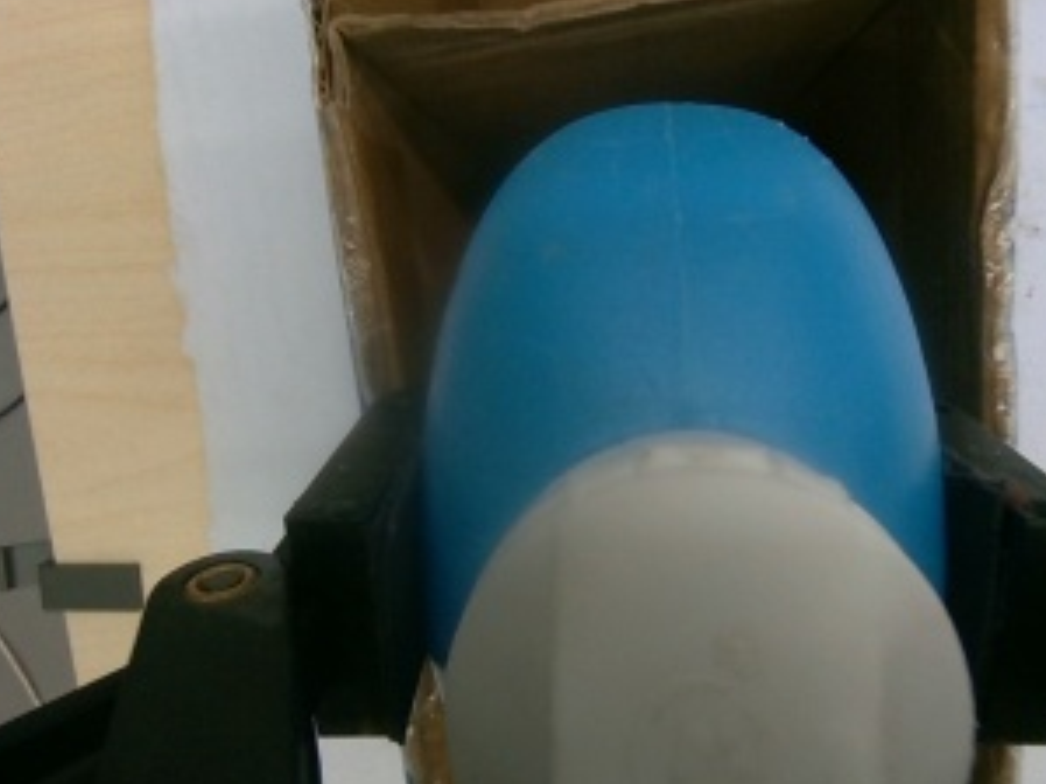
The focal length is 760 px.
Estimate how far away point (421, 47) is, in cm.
12.2
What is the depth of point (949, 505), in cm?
7.9
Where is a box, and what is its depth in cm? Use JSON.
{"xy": [474, 54], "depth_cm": 12.7}
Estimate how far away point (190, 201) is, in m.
0.289
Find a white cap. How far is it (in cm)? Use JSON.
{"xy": [708, 652], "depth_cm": 5.3}
